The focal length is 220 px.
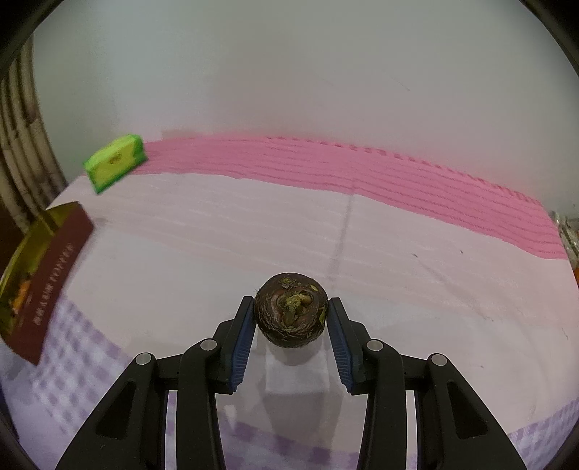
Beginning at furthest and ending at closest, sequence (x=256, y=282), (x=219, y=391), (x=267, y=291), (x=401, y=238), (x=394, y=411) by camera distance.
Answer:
(x=401, y=238) → (x=256, y=282) → (x=267, y=291) → (x=219, y=391) → (x=394, y=411)

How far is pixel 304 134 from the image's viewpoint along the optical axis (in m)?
0.367

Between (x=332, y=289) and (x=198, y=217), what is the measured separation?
0.169 m

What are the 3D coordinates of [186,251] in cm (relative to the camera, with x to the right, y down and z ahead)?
(-10.4, 0.6, 20.7)

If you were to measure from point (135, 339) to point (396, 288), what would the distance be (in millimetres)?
230

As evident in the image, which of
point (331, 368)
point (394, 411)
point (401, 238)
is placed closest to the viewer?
point (394, 411)

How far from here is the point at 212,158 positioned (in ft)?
1.121

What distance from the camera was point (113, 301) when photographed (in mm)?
165

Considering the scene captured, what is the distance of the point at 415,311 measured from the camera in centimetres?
15.8

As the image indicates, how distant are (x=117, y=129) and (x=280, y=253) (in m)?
0.652

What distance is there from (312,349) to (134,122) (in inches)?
25.56

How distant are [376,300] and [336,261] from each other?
0.051 m

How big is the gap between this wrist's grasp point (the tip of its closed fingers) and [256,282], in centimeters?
6.2

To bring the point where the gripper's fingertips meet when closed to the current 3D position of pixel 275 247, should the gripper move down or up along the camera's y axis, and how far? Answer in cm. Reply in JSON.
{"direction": "up", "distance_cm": 3.5}

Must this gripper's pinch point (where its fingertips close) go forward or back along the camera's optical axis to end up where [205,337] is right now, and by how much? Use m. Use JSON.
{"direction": "forward", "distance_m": 0.021}

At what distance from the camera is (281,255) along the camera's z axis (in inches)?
7.95

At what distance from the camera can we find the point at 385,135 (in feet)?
1.060

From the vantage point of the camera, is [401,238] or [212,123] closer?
[401,238]

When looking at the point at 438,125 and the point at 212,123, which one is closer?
the point at 438,125

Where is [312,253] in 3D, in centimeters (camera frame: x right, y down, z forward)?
(2.0, 0.8, 20.2)

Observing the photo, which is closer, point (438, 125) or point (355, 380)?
point (355, 380)

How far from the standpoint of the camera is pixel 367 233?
21.8 cm

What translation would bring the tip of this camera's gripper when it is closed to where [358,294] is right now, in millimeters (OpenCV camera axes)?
(54, 3, 43)

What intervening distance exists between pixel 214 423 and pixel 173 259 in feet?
0.610

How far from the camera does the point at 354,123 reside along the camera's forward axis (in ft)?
1.075

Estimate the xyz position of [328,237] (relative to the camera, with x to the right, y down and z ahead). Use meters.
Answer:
(0.037, -0.008, 0.215)

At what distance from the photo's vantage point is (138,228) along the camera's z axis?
0.767 feet
